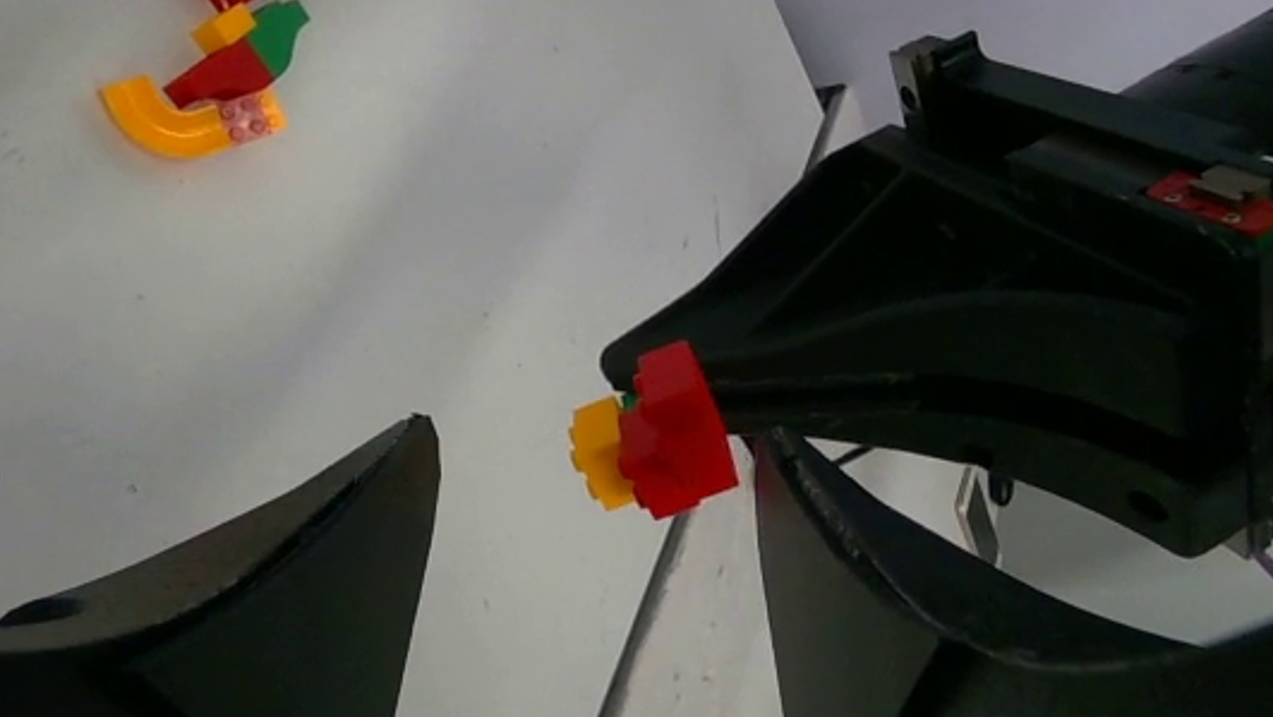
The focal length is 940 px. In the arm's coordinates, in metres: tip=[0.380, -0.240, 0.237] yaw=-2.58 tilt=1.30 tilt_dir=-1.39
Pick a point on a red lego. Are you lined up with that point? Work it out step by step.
Red lego: pixel (677, 461)
Spot straight below the gripper: (14, 480)
Error right in the picture ~ 0.025 m
Error up in the picture ~ -0.002 m
Picture right, in the arm's axes = (cos(yaw), sin(yaw)) = (cos(-2.58), sin(-2.58)) = (-0.846, -0.533)
Picture up, in the arm's axes = (-sin(yaw), cos(yaw)) = (0.533, -0.846)
Move = error right * picture right + error up * picture up = 0.025 * (-0.846, -0.533) + (-0.002) * (0.533, -0.846) = (-0.022, -0.012) m
Goal = tip + move = (0.380, -0.240) + (-0.022, -0.012) = (0.358, -0.252) m
Distance to move = sqrt((-0.022)**2 + (-0.012)**2) = 0.025 m
Lined up (within 0.02 m)? 0.025 >= 0.02, so no
